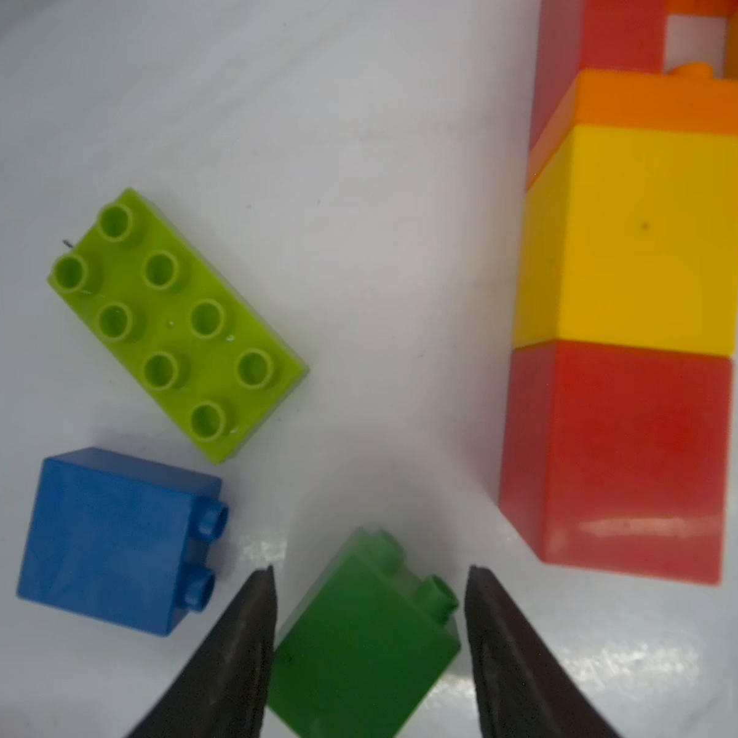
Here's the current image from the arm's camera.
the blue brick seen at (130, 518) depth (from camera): 3.8 inches.
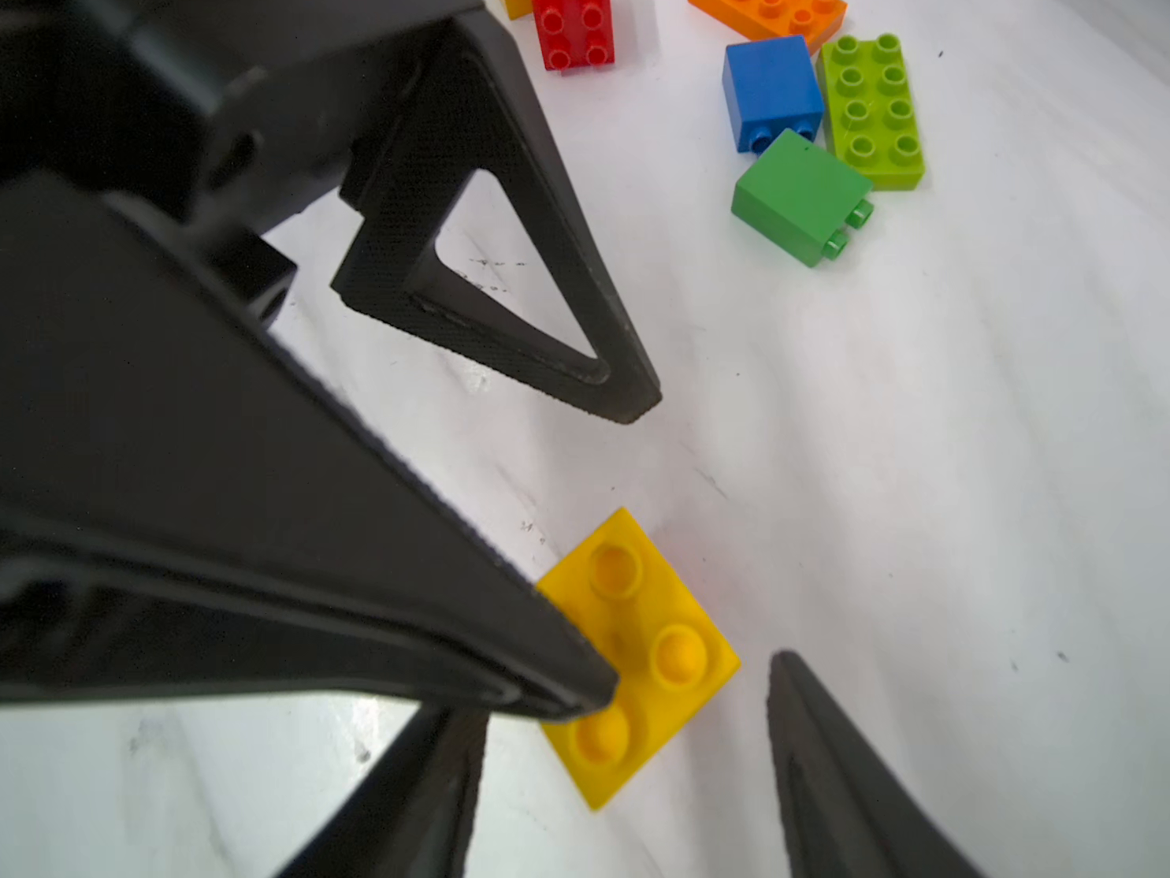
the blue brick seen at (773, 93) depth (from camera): 8.0 inches.
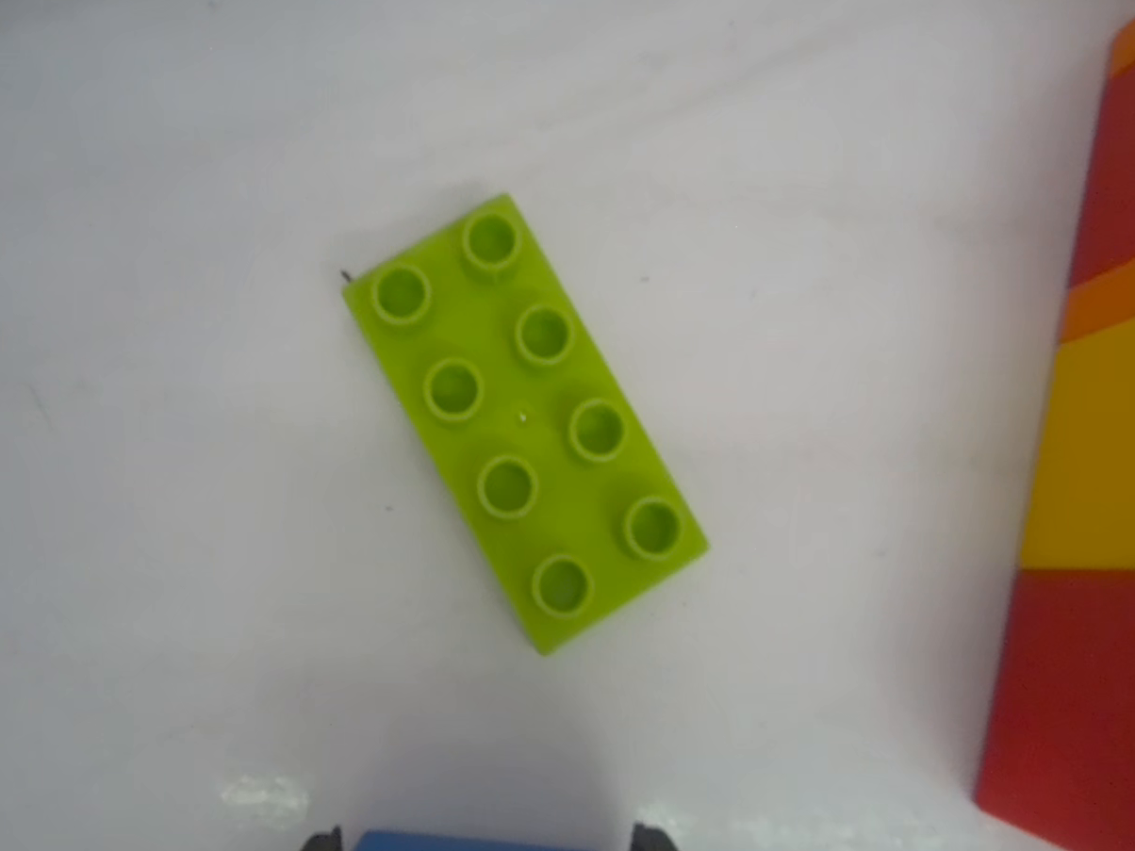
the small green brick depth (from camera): 3.9 inches.
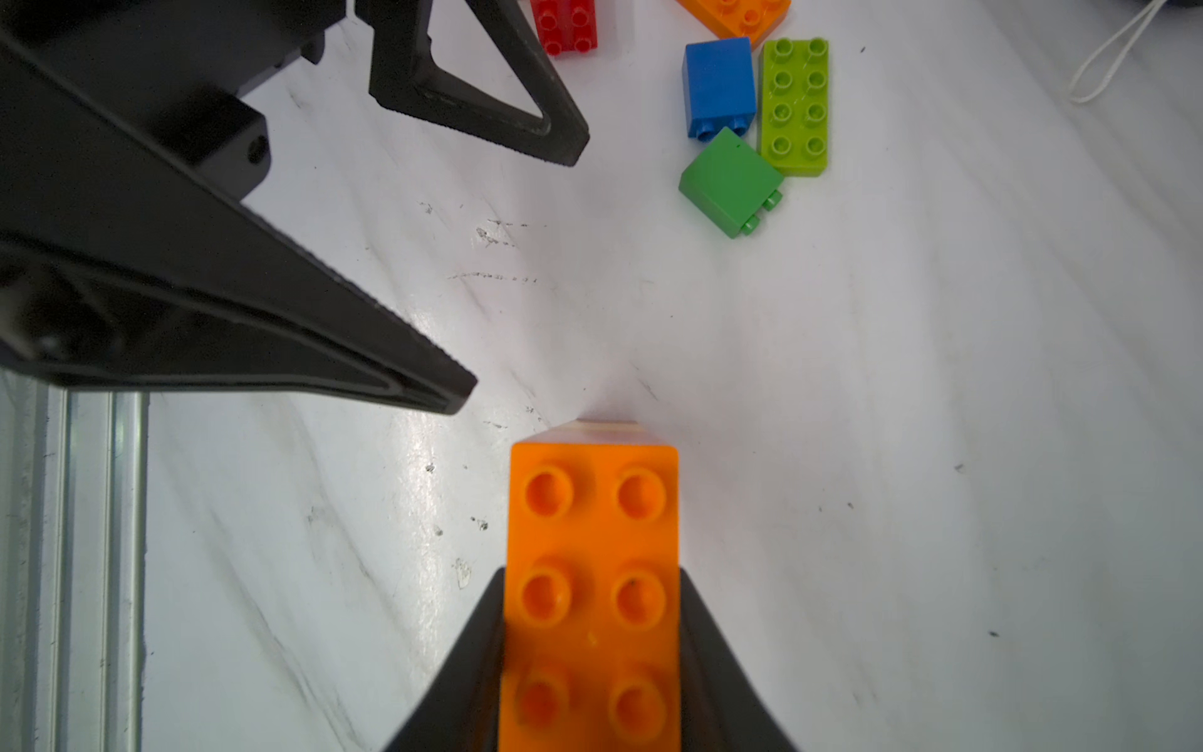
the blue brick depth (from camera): 8.2 inches.
